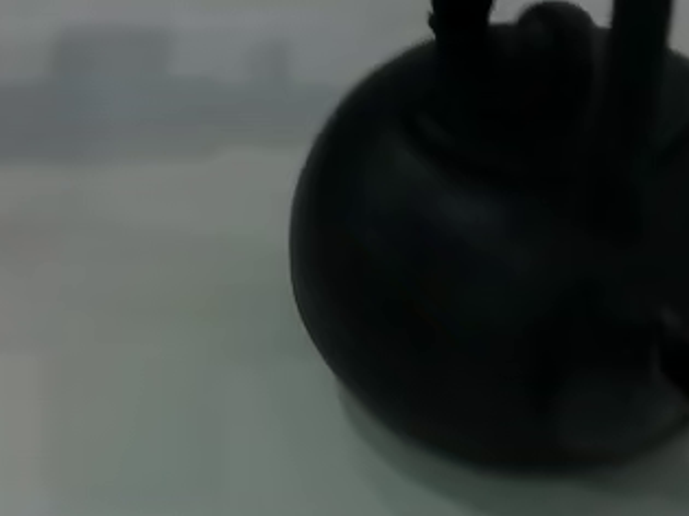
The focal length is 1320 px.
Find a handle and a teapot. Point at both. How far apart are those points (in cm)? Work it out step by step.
Handle: at (639, 12), depth ≈ 27.1 cm
Teapot: at (508, 296), depth ≈ 29.4 cm
Difference in the image plane ≈ 6.0 cm
Depth difference = 29.4 − 27.1 = 2.3 cm
Distance = √(difference in the image plane² + depth difference²) = √(6.0² + 2.3²) = 6.4 cm
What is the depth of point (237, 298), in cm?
40.3
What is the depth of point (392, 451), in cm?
35.8
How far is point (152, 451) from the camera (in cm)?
36.0
